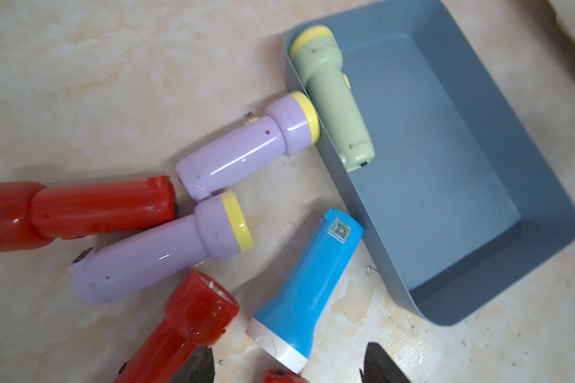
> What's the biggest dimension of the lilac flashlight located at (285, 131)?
That's around 0.118 metres.
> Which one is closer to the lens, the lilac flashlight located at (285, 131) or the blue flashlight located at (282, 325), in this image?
The blue flashlight is the nearer one.
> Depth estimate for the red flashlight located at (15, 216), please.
Roughly 0.164 metres.
